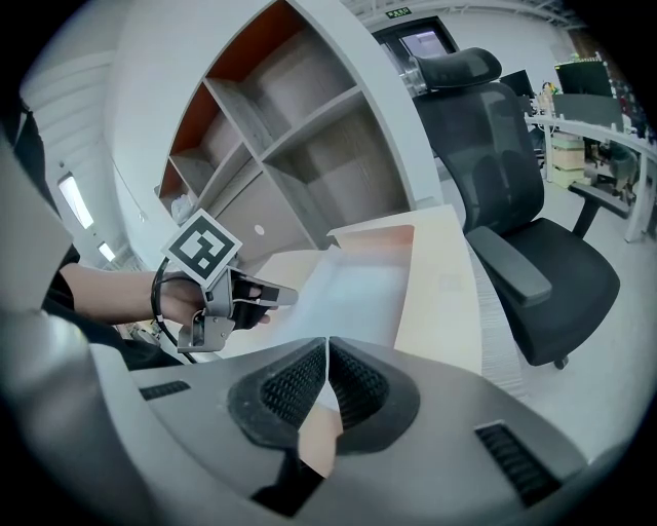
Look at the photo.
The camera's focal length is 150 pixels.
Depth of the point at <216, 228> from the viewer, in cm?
Roughly 14.6 centimetres from the viewpoint.
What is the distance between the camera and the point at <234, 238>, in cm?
Maybe 15.8 centimetres.
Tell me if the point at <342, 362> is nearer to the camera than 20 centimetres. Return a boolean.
True
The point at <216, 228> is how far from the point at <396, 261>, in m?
0.258 metres
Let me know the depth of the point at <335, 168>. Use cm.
About 38.4 centimetres from the camera.
